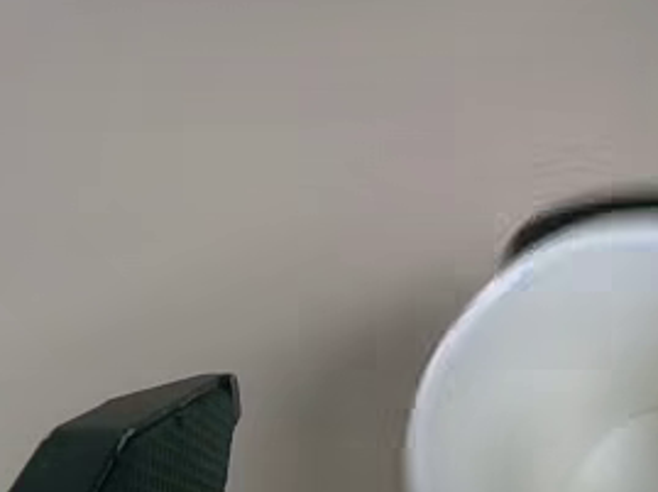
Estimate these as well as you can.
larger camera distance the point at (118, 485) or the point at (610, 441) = point at (610, 441)
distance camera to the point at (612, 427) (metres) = 0.211
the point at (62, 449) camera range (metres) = 0.077
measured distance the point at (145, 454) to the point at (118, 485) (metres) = 0.006
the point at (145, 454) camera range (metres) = 0.078
